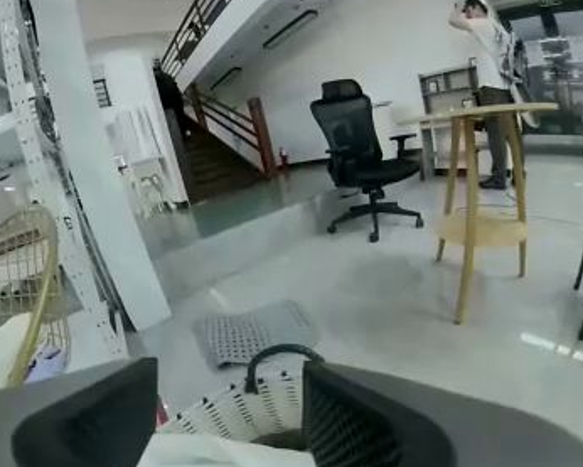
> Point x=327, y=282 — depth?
1.35 meters
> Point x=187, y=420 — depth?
0.27 meters
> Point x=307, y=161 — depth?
5.05 meters
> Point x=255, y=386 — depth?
0.31 meters
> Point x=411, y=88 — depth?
3.13 meters
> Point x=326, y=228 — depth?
2.15 meters
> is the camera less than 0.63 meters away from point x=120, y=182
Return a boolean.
false
